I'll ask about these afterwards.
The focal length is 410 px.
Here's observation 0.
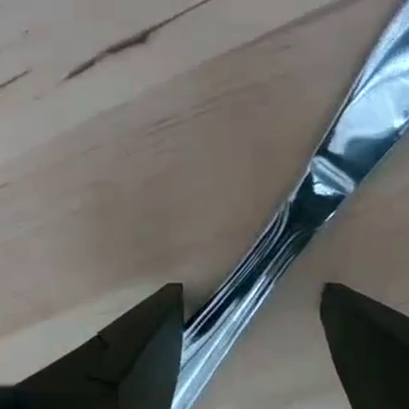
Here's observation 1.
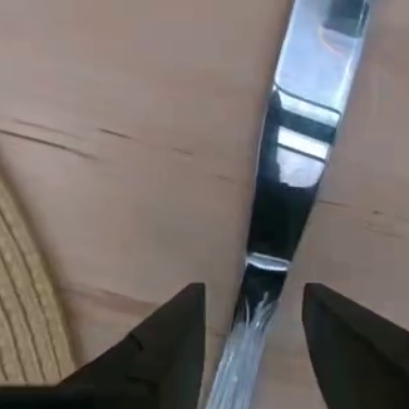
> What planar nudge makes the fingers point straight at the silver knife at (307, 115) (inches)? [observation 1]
right by 0.5 in, up by 1.8 in
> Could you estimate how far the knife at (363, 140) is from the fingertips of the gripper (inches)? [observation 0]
approximately 1.9 in
